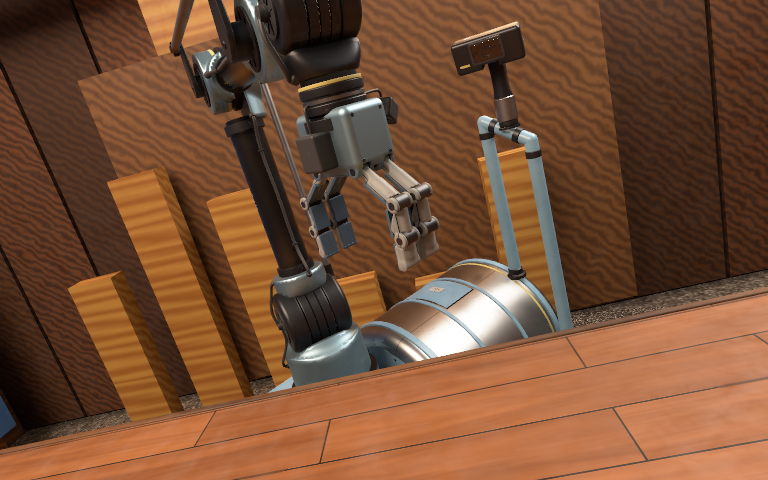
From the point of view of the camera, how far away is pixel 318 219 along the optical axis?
540 mm

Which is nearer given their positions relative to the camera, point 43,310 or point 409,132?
point 409,132

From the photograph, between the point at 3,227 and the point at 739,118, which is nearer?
the point at 739,118

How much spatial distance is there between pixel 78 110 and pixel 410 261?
90.18 inches

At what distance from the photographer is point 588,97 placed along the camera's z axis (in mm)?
1656

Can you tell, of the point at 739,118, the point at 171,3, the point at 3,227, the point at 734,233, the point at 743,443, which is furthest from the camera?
the point at 3,227

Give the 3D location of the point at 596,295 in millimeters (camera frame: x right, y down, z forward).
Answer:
(822, 215, 1862)

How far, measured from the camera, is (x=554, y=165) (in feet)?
5.667

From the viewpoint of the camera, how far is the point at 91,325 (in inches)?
73.48

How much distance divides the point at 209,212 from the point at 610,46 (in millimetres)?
1752

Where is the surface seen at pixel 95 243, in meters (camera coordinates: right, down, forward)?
(-1.406, 0.017, 2.344)

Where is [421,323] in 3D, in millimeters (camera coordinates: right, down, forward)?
(90, 200, 1153)

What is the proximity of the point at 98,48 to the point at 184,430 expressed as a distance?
1.943 meters

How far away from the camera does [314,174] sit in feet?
1.639

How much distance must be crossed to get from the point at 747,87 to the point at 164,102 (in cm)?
232.5

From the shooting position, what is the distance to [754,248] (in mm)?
2201

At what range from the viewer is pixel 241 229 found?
1725 millimetres

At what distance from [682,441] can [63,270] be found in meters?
2.683

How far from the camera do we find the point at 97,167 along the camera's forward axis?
223.4cm

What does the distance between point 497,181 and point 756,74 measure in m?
1.563

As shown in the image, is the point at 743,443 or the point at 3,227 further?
the point at 3,227

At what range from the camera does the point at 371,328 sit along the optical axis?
1188 mm

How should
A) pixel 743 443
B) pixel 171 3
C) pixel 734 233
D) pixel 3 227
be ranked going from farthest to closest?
pixel 3 227, pixel 734 233, pixel 171 3, pixel 743 443
